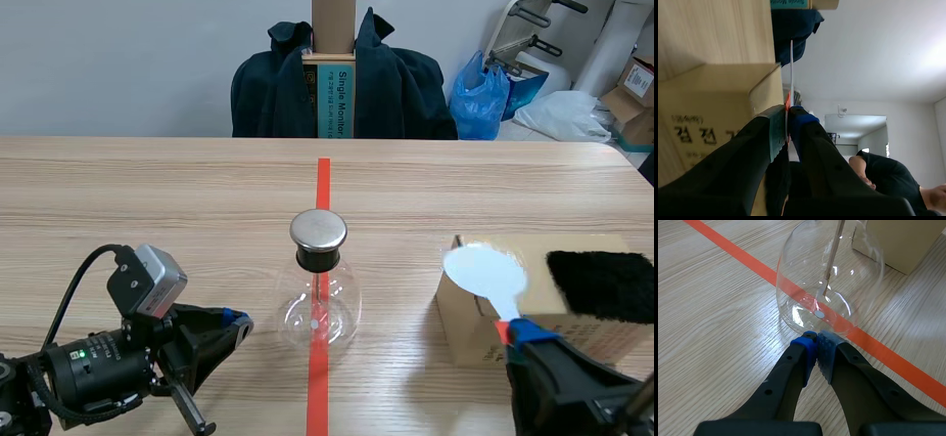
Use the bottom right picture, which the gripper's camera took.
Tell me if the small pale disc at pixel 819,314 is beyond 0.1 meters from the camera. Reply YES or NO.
YES
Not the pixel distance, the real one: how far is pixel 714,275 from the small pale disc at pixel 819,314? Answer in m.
0.140 meters
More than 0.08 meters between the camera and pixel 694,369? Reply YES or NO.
YES
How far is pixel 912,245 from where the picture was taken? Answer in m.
0.225 meters
